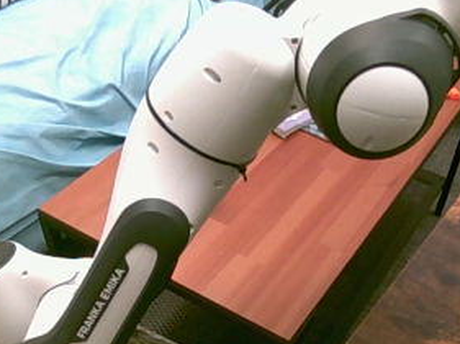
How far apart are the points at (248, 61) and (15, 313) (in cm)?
36.0
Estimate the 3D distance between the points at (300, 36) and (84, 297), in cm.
29.0
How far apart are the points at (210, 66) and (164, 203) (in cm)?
11.9
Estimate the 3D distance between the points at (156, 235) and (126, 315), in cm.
8.5
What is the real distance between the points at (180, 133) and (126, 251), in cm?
11.0
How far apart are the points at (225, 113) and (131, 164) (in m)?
0.096
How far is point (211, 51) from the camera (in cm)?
51.1
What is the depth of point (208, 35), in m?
0.514
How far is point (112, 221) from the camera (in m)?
0.560
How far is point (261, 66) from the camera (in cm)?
51.2
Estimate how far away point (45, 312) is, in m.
0.638
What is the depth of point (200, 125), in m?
0.530
